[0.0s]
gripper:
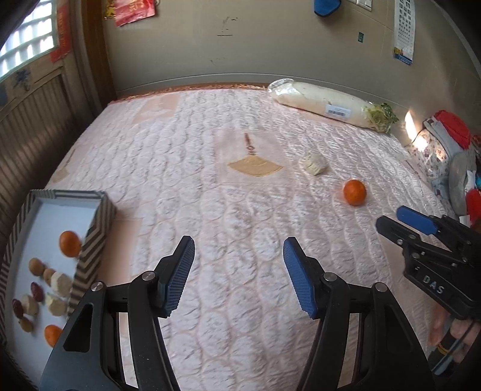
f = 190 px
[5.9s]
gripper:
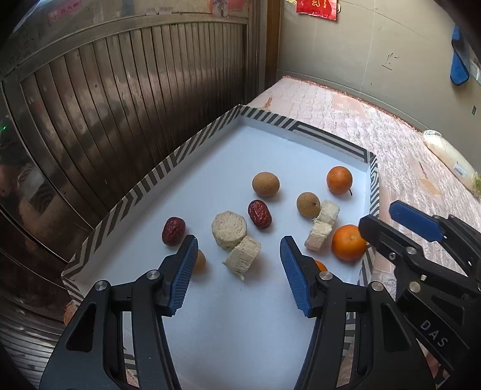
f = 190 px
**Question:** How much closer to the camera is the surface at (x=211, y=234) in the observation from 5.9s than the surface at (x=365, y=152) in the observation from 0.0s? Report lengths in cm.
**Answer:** 12.7

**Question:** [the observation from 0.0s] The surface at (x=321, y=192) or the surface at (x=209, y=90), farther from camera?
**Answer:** surface at (x=209, y=90)

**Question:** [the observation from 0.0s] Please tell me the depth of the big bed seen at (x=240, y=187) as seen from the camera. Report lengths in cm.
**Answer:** 23.5

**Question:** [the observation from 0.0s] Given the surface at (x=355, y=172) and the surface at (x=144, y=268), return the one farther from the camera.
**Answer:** surface at (x=355, y=172)

